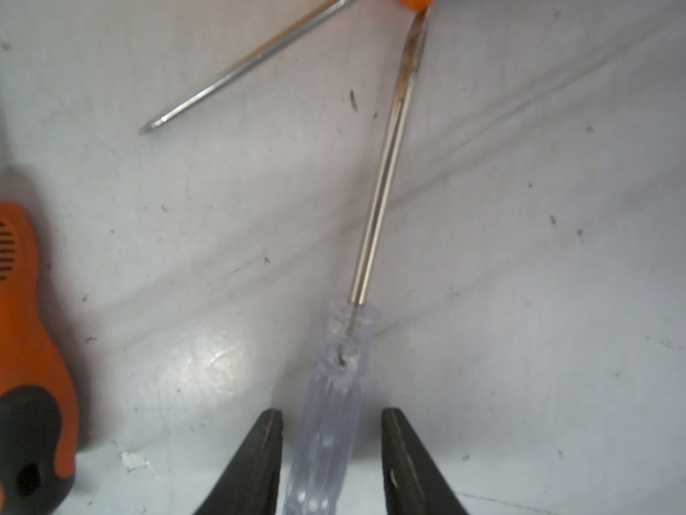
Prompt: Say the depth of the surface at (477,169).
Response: 8.4 centimetres

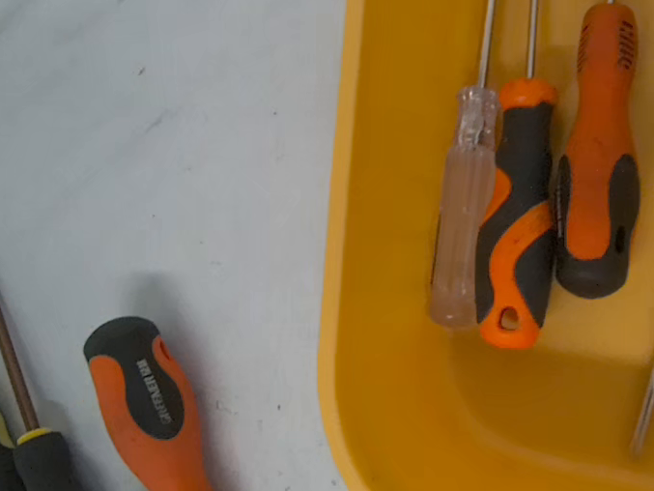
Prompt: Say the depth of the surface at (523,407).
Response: 20.9 centimetres

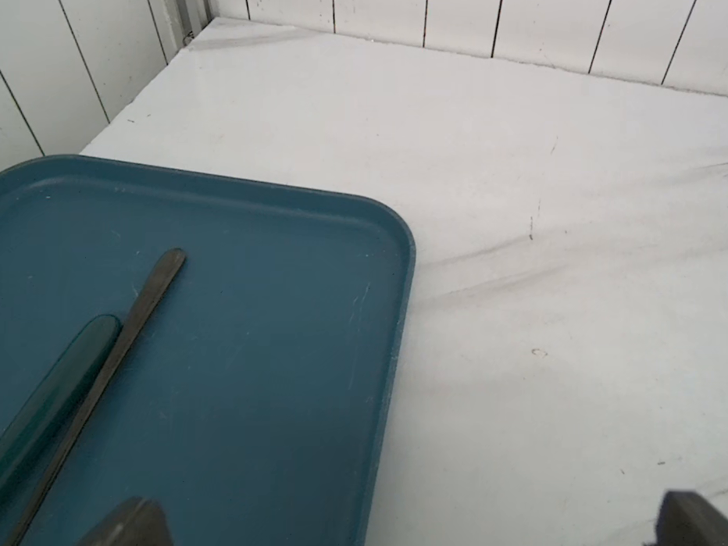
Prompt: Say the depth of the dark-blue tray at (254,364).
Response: 23.1 centimetres

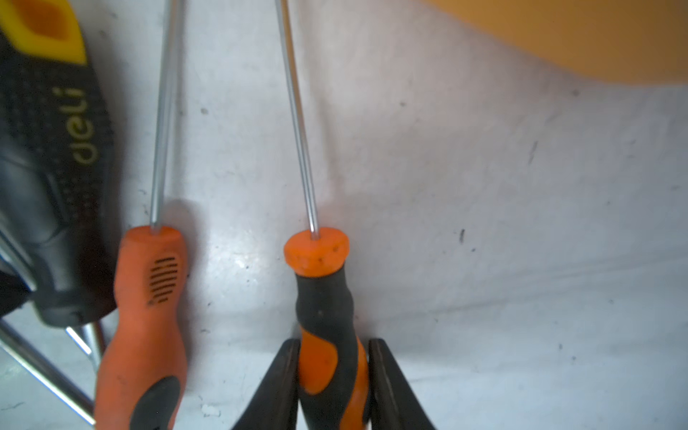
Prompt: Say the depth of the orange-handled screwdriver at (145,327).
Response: 7.6 centimetres

